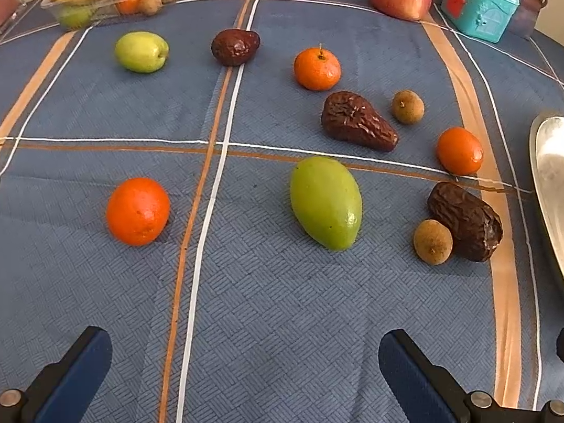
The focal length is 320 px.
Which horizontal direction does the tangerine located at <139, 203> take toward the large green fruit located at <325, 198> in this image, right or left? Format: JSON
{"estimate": "right"}
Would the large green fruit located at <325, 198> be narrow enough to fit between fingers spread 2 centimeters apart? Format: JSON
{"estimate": false}
